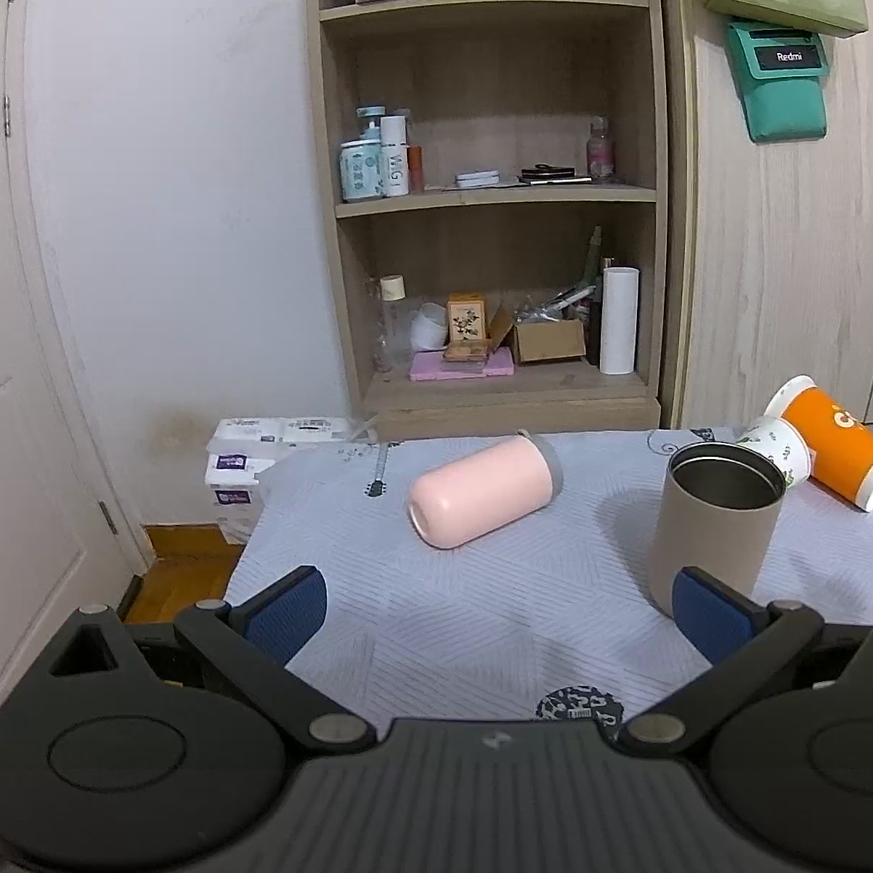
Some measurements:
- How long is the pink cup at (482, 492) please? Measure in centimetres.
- It's about 12.6 centimetres long.
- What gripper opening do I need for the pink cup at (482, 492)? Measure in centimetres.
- It's about 6.5 centimetres across.
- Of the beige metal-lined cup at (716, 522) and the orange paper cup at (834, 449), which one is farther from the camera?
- The orange paper cup is more distant.
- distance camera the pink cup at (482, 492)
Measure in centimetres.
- Roughly 41.2 centimetres from the viewpoint.
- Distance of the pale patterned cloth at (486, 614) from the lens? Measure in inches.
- It's 14.3 inches away.
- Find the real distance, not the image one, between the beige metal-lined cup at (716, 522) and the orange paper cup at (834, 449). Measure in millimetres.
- They're about 245 millimetres apart.
